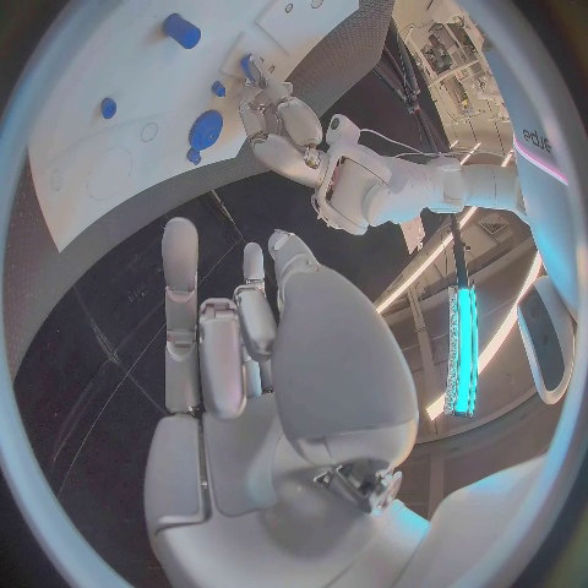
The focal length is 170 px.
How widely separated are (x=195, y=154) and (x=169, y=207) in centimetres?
13.7

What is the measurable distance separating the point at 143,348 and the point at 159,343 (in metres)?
0.080

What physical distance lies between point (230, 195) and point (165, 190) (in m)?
0.828

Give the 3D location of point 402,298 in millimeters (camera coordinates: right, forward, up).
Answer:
(2091, 2619, -55)

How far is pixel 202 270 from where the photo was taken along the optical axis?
0.817 metres

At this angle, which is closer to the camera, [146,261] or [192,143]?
[192,143]

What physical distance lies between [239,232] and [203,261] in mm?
307

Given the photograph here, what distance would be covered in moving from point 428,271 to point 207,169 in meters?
3.640

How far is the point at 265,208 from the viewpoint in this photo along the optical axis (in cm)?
100.7

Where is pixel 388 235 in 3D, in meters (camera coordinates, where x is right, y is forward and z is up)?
(0.718, 1.029, 0.337)

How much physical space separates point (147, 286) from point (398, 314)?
3.372 metres

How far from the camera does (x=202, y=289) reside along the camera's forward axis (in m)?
0.794

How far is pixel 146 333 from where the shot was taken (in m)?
0.572

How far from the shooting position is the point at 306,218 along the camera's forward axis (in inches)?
39.69

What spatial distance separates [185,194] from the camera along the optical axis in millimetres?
314

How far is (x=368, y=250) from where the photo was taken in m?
1.063

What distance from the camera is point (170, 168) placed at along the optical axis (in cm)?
20.7

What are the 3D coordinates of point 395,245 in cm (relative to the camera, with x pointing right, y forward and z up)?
(78.4, 105.1, 28.9)

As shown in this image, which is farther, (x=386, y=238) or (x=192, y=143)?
(x=386, y=238)

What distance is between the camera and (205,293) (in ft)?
2.604

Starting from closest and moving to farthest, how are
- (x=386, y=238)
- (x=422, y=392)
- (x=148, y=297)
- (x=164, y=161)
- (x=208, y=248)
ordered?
(x=164, y=161) < (x=148, y=297) < (x=208, y=248) < (x=386, y=238) < (x=422, y=392)

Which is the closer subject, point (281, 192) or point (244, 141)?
point (244, 141)

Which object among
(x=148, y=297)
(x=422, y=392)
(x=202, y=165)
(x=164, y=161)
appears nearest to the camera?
(x=164, y=161)
